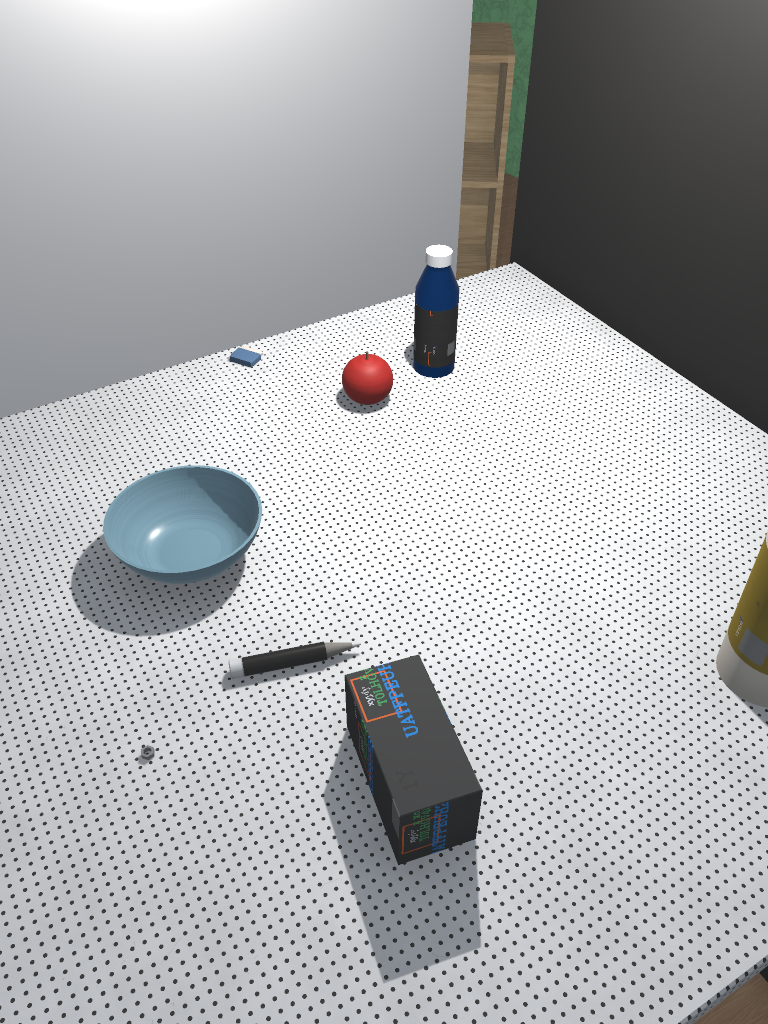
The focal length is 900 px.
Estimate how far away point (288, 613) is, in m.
0.827
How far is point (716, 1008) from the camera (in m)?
1.384
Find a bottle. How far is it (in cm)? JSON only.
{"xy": [436, 315], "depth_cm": 104.5}
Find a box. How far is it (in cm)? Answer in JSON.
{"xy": [412, 759], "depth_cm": 63.6}
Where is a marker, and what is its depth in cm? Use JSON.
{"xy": [286, 658], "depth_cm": 77.1}
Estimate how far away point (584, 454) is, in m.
0.996
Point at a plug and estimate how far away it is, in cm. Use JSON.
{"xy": [246, 356], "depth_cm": 112.3}
